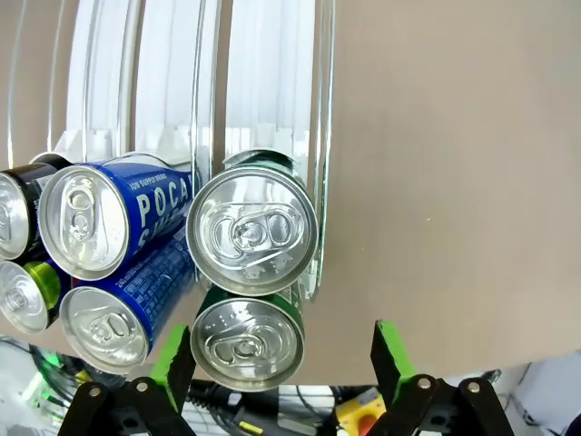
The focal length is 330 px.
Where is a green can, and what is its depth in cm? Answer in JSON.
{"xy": [247, 338], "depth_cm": 13.6}
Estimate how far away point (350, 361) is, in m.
0.31
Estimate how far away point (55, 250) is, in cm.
12.3
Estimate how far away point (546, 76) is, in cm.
23.8
